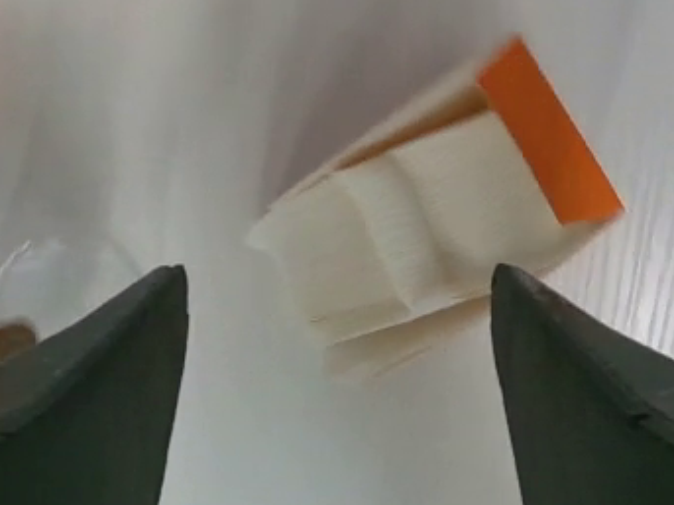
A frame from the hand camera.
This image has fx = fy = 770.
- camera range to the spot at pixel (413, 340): 233 mm
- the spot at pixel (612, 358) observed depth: 96 mm
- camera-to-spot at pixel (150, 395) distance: 123 mm
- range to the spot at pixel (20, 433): 76 mm
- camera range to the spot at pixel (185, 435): 361 mm
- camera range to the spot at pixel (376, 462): 345 mm
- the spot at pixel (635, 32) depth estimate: 309 mm
